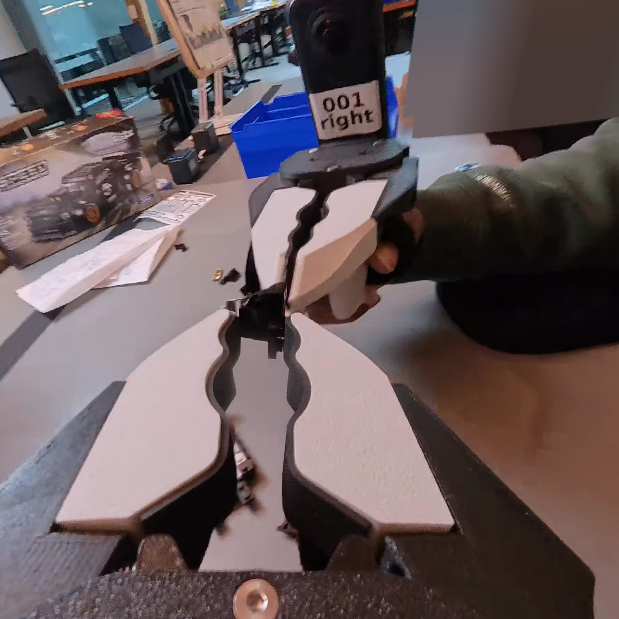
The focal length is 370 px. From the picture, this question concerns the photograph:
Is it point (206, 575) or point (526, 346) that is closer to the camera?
point (206, 575)

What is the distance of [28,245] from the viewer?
1.766 ft

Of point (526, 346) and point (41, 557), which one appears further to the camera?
point (526, 346)

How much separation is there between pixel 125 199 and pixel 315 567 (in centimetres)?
62.5

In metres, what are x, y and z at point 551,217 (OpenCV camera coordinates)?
(0.166, -0.062, 0.295)

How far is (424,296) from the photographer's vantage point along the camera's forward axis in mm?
370

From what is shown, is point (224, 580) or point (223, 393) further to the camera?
point (223, 393)

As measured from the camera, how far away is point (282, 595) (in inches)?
1.82

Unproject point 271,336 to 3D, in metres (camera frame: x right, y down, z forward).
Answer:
(-0.015, 0.010, 0.136)

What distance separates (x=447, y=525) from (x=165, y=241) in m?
0.524

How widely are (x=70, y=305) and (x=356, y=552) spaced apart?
0.500 meters

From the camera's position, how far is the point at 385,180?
8.01 inches

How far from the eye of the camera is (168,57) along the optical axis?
9.826 feet

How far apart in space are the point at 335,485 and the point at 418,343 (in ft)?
0.883

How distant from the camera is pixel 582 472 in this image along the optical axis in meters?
0.228

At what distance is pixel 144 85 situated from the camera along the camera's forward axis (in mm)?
2944

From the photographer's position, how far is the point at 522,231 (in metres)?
0.296

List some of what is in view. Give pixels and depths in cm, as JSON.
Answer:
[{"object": "toy brick box", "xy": [57, 189], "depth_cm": 53.9}, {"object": "small black brick assembly", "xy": [261, 321], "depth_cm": 13.3}, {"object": "grey table", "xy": [48, 364], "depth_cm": 35.9}]
